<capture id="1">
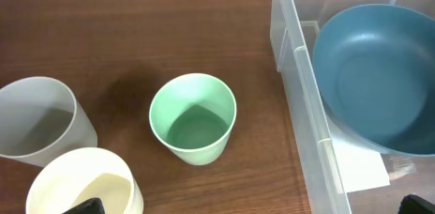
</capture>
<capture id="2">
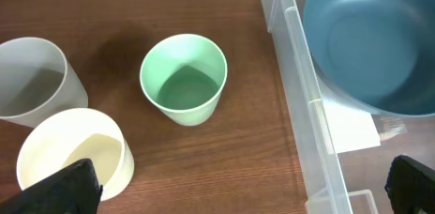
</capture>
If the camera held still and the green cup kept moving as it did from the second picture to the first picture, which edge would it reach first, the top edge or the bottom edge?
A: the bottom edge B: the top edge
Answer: A
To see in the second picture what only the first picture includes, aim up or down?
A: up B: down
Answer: A
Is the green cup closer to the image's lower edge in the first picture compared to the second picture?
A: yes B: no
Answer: A
